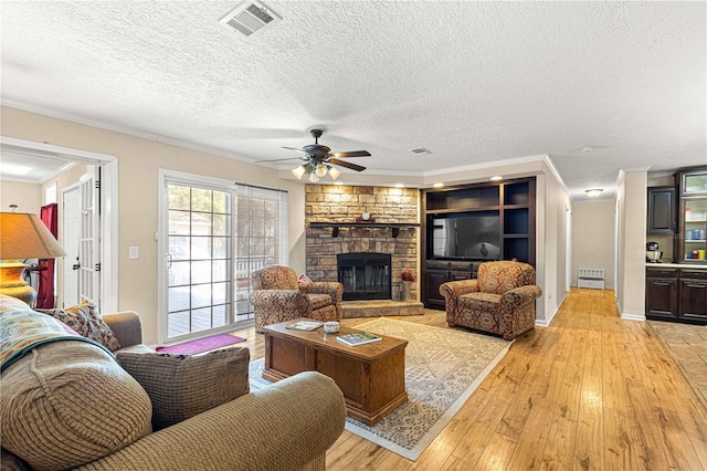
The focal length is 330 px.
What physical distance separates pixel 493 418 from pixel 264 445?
1.99m

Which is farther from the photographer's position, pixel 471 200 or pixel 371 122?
pixel 471 200

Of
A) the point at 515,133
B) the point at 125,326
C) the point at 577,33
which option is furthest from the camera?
the point at 515,133

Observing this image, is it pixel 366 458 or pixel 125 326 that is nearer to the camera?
pixel 366 458

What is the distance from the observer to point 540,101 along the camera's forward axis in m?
2.83

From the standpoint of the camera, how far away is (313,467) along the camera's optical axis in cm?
132

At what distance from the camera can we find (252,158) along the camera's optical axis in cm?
486

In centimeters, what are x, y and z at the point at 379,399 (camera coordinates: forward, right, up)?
(239, 19, -119)

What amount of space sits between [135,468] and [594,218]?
417 inches

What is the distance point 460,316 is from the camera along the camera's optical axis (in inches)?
182

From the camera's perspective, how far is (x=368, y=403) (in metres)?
2.32

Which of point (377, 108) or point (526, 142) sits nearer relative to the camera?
point (377, 108)

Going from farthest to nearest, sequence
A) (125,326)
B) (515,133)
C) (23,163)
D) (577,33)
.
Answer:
(23,163), (515,133), (125,326), (577,33)

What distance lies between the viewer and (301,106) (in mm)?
2992

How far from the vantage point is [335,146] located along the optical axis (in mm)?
4301

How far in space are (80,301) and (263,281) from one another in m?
2.23

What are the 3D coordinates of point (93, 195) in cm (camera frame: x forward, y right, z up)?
(367, -290, 45)

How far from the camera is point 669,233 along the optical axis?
5383 millimetres

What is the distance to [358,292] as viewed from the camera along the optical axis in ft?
20.1

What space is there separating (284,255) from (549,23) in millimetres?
4553

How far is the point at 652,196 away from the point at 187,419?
7.21m

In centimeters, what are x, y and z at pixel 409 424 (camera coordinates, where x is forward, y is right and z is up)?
(230, 39, -131)

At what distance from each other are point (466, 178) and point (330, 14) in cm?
419
